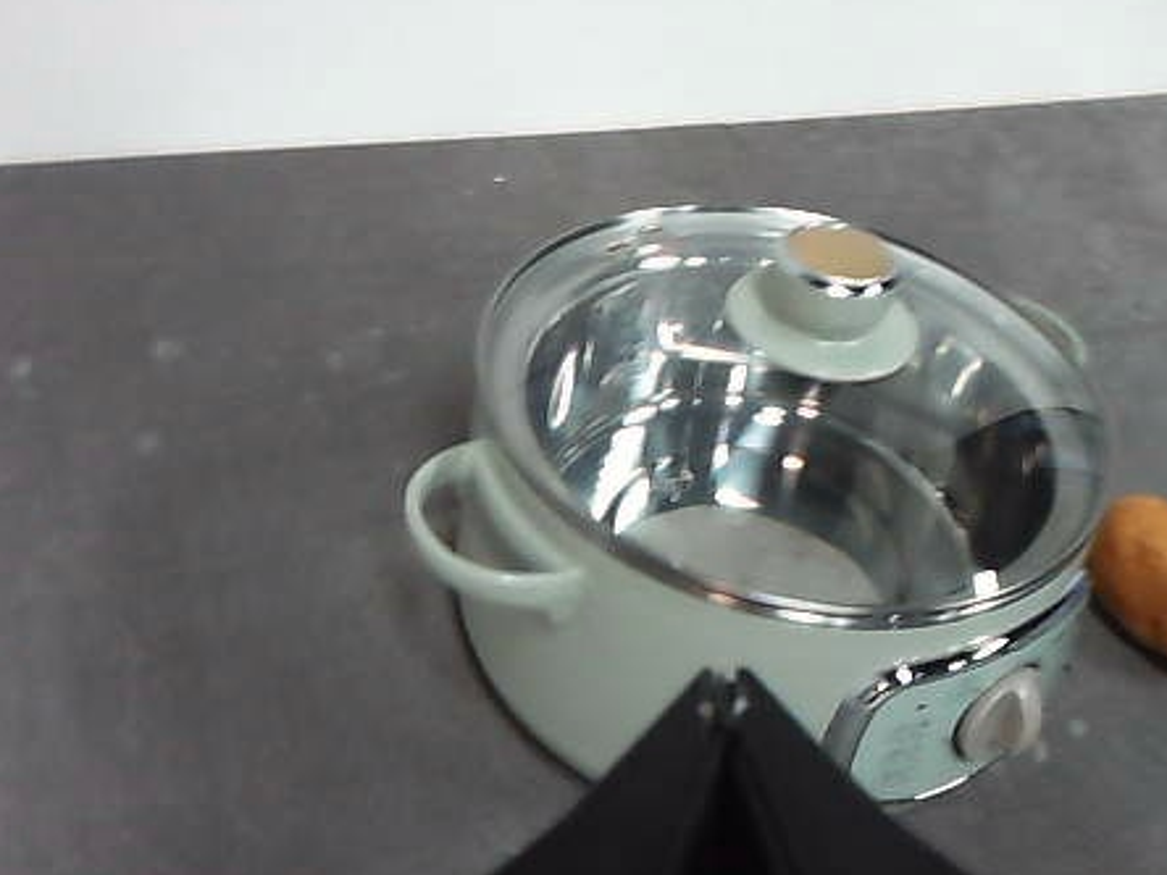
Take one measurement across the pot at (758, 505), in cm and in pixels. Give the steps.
Actual size ≈ 23.2 cm
Edge pixels: (418, 469), (1096, 527)
Apparent size = √((1096 − 418)² + (527 − 469)²) = 680 px
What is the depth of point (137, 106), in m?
0.73
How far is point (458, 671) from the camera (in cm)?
49.1
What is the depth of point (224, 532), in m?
0.53
